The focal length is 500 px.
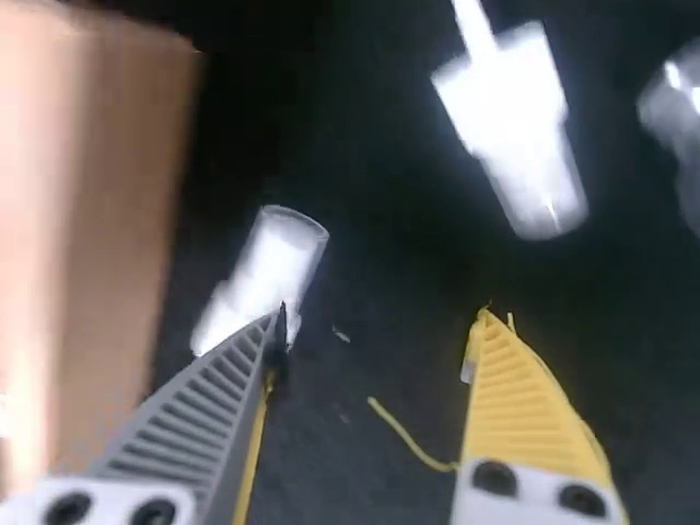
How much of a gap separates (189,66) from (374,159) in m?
0.05

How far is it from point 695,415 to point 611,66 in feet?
0.33

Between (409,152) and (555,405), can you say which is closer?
(555,405)

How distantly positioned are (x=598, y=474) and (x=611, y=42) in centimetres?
9.4

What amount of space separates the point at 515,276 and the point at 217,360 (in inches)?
3.19

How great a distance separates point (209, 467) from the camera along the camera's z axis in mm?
83

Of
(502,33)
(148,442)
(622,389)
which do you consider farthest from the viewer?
(622,389)

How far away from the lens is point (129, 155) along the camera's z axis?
10.5 cm

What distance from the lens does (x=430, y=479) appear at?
15.9cm

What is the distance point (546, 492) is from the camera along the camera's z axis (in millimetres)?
75

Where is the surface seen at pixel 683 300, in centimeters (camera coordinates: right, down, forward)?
(9.1, 1.2, 13.2)

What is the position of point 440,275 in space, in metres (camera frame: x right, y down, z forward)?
(0.028, 0.005, 0.137)

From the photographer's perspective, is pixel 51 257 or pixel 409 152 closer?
pixel 51 257

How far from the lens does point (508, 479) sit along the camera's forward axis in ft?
0.26

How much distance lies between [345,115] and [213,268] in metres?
0.06

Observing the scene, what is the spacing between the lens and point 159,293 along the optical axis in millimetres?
146

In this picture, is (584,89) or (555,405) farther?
(584,89)

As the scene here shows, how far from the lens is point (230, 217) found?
0.14 meters

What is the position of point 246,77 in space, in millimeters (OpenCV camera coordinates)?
(-23, -46, 128)

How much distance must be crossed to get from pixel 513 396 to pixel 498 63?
7.6 centimetres

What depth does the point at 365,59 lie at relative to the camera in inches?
4.84

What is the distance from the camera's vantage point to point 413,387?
0.489 ft

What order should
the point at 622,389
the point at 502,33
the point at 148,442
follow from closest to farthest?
the point at 148,442, the point at 502,33, the point at 622,389
